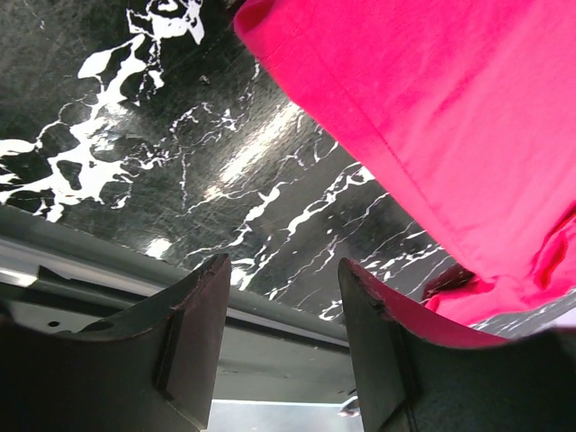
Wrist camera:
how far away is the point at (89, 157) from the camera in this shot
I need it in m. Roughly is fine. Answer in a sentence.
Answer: Judging by eye, the point at (89, 157) is 0.16 m from the camera.
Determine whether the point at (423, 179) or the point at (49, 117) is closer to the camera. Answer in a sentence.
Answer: When the point at (423, 179) and the point at (49, 117) are compared by distance to the camera, the closer is the point at (49, 117).
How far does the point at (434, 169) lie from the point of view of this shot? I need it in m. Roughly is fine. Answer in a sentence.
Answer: From the lens, the point at (434, 169) is about 0.24 m away.
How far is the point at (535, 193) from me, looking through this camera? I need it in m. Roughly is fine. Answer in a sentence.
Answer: From the lens, the point at (535, 193) is about 0.32 m away.
